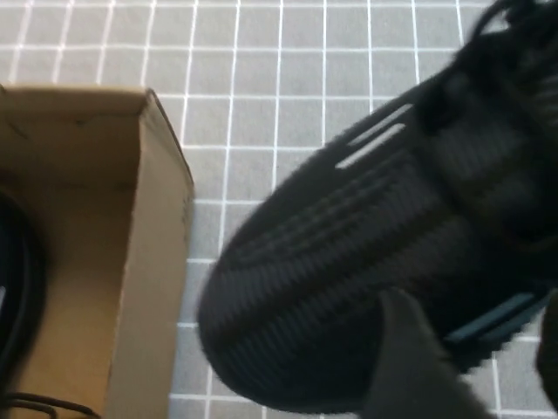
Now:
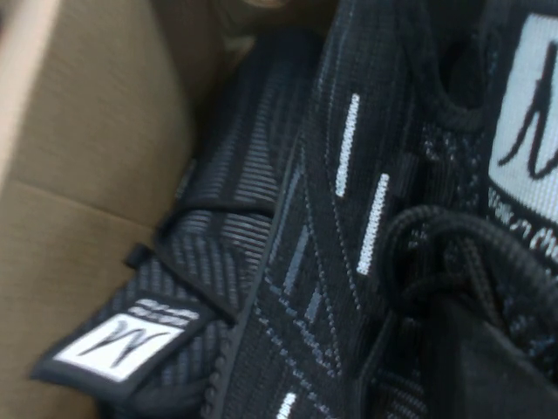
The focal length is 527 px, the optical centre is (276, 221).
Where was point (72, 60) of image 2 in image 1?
out of view
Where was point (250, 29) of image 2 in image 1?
out of view
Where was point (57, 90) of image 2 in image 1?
out of view
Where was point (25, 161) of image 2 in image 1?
out of view
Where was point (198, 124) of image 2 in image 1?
out of view
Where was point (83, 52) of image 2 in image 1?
out of view
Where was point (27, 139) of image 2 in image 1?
out of view
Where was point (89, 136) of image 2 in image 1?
out of view
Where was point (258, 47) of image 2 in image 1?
out of view
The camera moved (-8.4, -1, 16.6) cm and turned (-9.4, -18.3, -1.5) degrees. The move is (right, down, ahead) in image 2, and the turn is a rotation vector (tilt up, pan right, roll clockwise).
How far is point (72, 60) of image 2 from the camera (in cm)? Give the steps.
Match in image 1: out of view, so can't triangulate
Depth ≈ 20.2 cm
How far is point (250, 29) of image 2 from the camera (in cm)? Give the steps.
Match in image 1: out of view, so can't triangulate
Depth ≈ 29.7 cm
